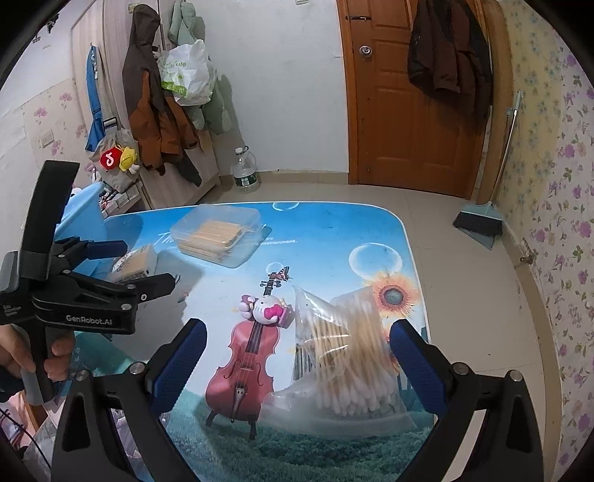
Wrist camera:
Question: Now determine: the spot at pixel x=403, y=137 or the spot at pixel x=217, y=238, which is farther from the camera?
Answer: spot at pixel x=403, y=137

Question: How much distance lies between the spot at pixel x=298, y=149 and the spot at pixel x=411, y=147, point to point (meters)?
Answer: 0.730

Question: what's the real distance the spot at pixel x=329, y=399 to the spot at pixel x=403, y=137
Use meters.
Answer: 1.431

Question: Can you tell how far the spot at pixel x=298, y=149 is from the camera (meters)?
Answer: 1.394

